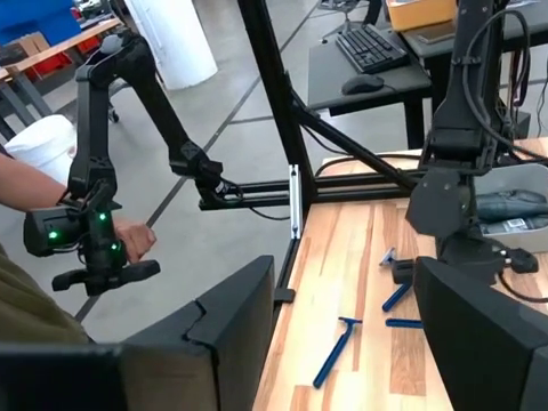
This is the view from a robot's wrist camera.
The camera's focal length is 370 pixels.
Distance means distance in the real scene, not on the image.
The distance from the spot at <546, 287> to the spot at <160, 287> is 1.95 m.
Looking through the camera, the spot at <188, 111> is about 4.19 m away.
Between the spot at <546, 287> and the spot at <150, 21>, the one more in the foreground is the spot at <546, 287>.
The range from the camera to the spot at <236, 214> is 2.45 m.
